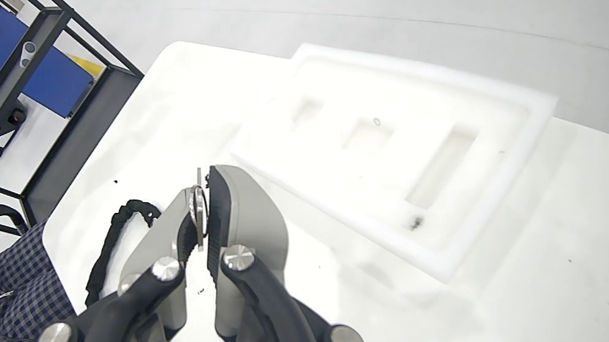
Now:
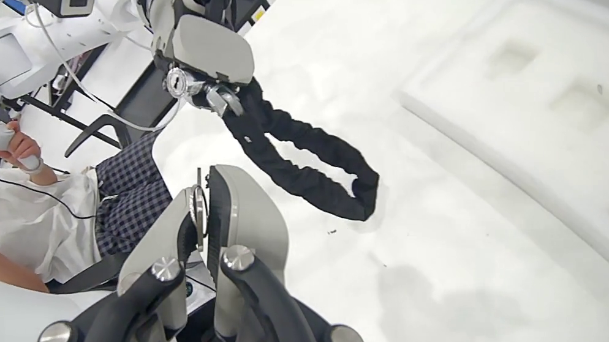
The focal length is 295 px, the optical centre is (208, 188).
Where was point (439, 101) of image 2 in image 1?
[260, 156]
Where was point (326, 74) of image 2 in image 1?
[183, 143]
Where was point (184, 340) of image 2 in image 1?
out of view
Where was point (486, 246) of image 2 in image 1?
[320, 278]
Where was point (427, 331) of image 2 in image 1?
out of view
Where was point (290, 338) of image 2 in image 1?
on the gripper
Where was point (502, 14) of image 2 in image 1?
[297, 75]
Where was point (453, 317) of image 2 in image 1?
out of view
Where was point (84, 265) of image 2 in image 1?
out of view
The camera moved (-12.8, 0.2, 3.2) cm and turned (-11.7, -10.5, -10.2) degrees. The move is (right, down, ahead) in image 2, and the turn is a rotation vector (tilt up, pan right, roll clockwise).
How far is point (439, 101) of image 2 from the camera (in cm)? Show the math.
In image 1: (260, 156)
Lens distortion: too large to triangulate
Estimated depth: about 34.7 cm
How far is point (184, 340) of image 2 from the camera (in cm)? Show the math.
In image 1: out of view, so can't triangulate
Estimated depth: about 84.9 cm
